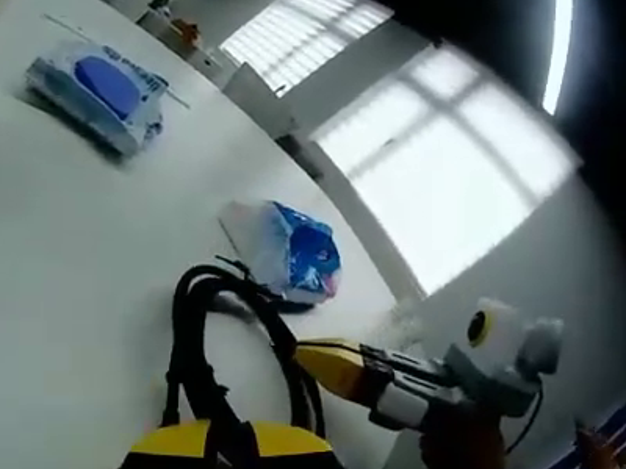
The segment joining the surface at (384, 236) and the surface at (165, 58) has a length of 188.1 centimeters.
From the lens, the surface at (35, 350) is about 8.2 centimeters away.
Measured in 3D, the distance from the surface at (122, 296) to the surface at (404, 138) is 259.7 centimeters.
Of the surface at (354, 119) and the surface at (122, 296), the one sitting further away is the surface at (354, 119).
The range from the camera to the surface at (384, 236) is 231.6 centimeters.
